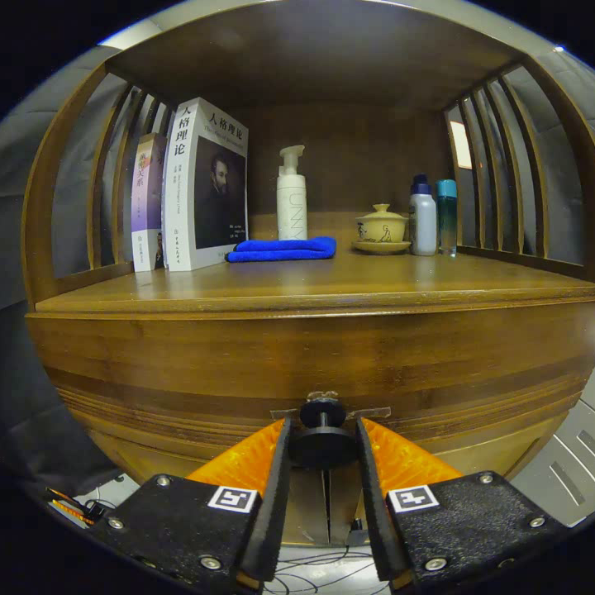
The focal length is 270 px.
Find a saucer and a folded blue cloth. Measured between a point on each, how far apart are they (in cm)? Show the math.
Saucer: pixel (382, 249), depth ≈ 36.2 cm
Folded blue cloth: pixel (283, 249), depth ≈ 33.0 cm
Difference in the image plane ≈ 13.2 cm
Depth difference = 36.2 − 33.0 = 3.2 cm
Straight-line distance = √(difference in the image plane² + depth difference²) = √(13.2² + 3.2²) = 13.6 cm
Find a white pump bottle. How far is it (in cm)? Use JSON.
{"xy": [292, 197], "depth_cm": 35.1}
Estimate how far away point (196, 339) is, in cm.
13.2
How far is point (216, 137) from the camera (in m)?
0.274
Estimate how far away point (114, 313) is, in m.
0.129
